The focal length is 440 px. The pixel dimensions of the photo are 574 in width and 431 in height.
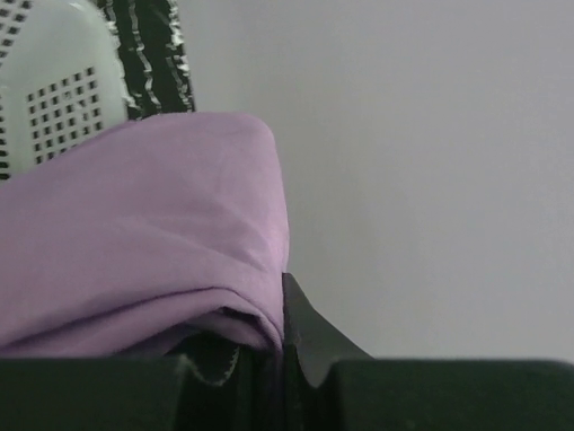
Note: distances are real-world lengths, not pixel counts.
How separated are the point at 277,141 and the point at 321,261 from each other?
141mm

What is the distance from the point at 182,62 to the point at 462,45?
0.312m

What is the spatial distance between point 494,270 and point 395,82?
0.188m

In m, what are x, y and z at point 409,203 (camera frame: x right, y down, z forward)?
(0.115, -0.011, 0.417)

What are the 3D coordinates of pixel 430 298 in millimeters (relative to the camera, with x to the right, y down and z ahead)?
(134, 78, 416)

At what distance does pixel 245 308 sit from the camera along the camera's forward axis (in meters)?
0.095

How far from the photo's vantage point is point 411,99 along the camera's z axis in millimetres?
405

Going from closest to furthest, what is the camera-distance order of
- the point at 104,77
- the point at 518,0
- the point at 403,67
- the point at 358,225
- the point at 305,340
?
the point at 305,340, the point at 104,77, the point at 518,0, the point at 403,67, the point at 358,225

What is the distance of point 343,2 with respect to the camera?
43.3cm

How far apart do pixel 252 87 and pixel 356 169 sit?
16.2cm

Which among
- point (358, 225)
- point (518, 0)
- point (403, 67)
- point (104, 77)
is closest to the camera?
point (104, 77)

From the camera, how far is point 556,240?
352 millimetres

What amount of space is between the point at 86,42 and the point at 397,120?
270 mm

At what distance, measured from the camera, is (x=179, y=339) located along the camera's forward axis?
0.089 meters

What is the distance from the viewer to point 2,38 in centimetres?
31.7

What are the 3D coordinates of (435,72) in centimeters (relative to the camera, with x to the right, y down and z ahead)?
(13.0, -12.4, 39.0)

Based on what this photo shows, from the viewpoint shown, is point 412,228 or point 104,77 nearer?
point 104,77

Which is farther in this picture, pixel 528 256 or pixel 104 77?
pixel 528 256

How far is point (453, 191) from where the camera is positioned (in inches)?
15.47

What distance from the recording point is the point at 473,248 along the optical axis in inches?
15.31

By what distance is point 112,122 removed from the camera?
1.048ft

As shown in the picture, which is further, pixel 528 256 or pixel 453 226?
pixel 453 226

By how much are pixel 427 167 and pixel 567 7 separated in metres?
0.154
